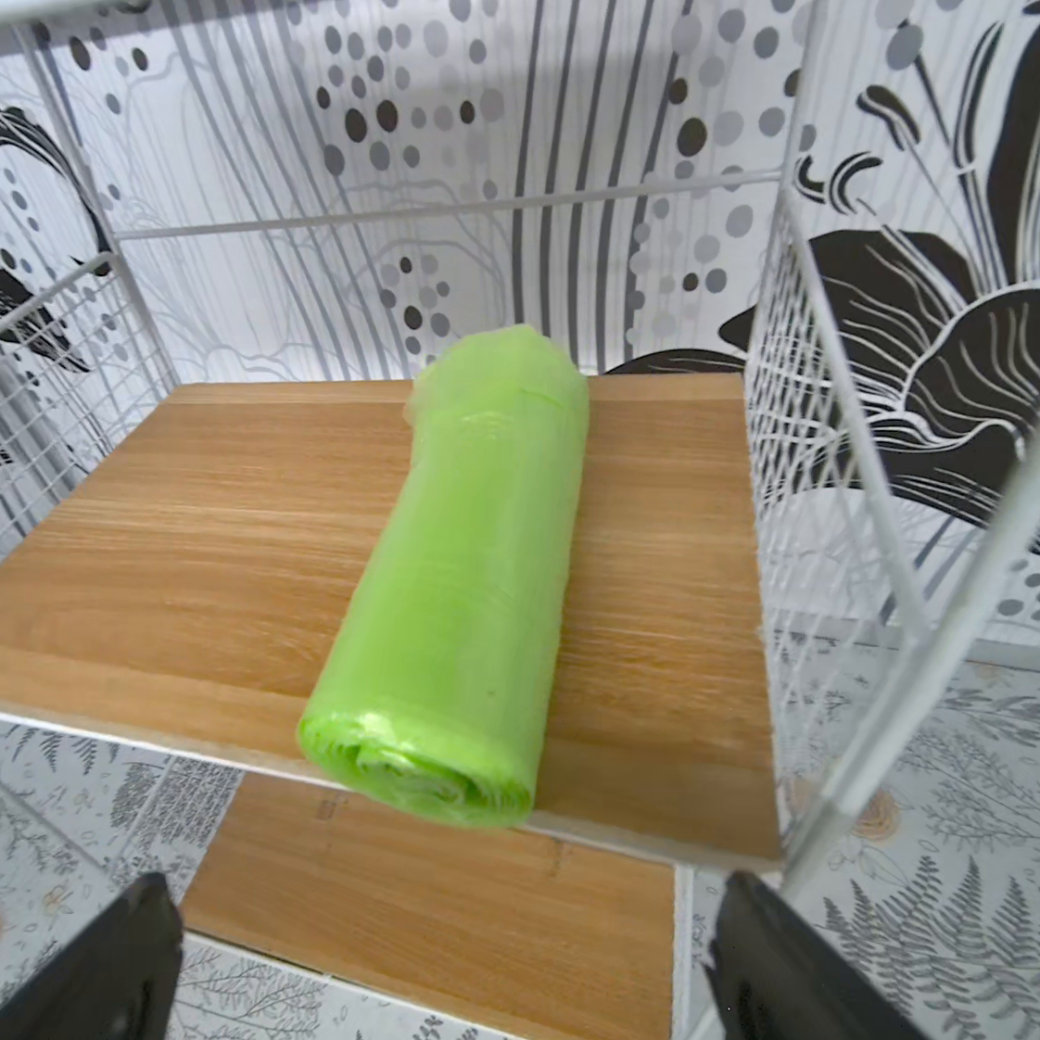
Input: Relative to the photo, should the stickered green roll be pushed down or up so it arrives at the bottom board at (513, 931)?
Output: Down
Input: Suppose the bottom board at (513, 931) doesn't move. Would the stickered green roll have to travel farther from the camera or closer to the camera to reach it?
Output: Farther
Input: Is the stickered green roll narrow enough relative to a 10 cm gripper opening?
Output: Yep
